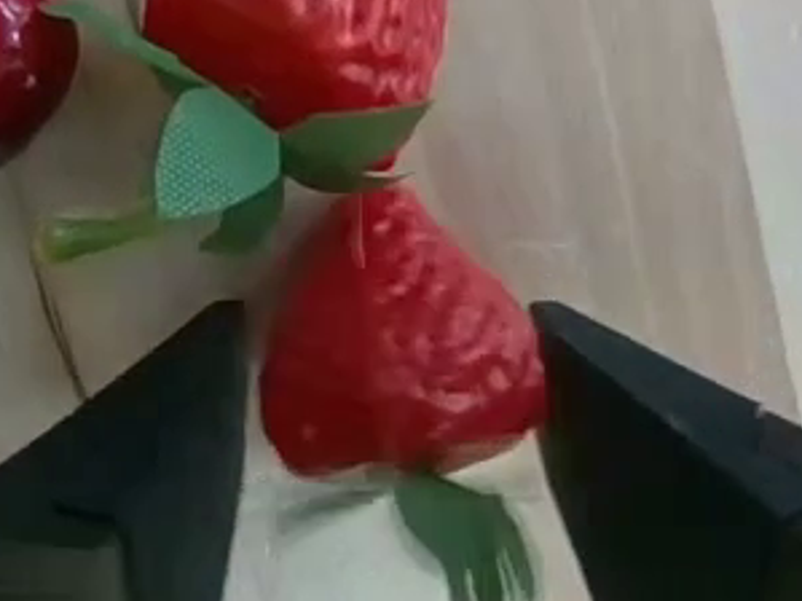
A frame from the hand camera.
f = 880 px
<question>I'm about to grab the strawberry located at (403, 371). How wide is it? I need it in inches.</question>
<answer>Around 1.1 in.</answer>
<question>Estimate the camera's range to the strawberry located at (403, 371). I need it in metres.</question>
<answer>Around 0.086 m.</answer>
